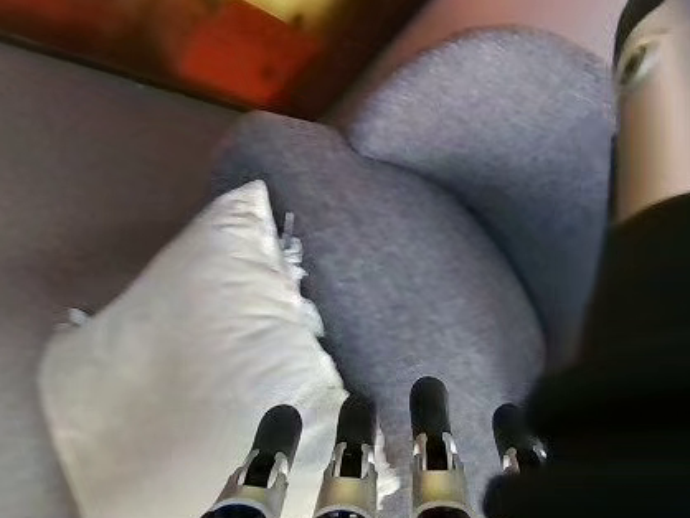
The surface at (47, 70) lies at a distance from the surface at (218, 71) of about 15.5 inches.
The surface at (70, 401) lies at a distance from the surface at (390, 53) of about 49.5 inches.
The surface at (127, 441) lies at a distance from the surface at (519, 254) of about 32.4 inches.
